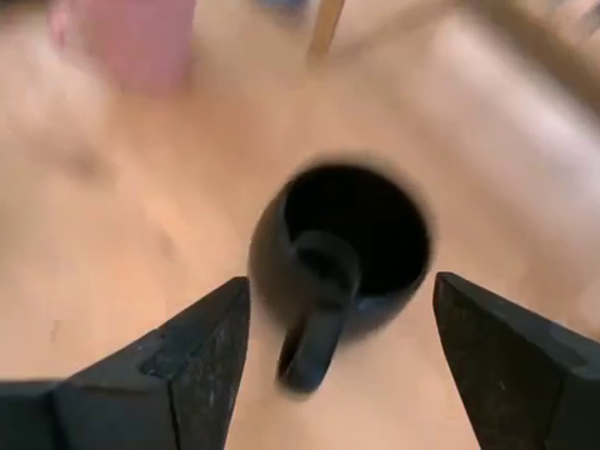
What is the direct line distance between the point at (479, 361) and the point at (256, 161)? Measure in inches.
11.2
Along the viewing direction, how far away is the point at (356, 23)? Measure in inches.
17.7
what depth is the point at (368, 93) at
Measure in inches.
16.0
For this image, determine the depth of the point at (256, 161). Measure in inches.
13.6
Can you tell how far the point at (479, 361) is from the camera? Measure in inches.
3.3
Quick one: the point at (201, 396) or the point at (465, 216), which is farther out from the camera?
point at (465, 216)
